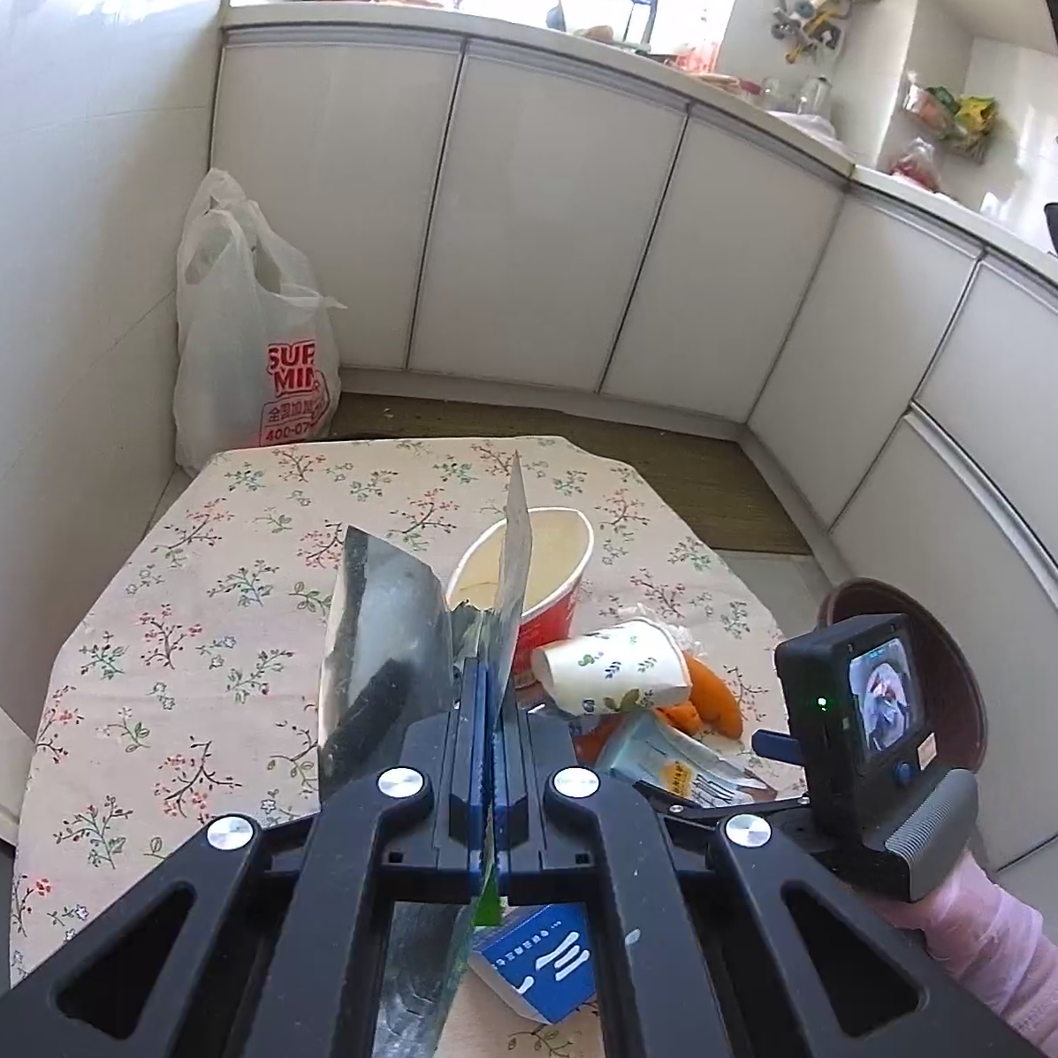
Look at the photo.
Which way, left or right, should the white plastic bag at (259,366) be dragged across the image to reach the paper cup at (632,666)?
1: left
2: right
2
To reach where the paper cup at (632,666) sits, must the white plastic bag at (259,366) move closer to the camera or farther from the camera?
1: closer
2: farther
1
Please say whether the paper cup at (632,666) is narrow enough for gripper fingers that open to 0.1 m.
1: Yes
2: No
1
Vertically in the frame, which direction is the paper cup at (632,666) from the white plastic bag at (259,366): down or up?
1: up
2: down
2
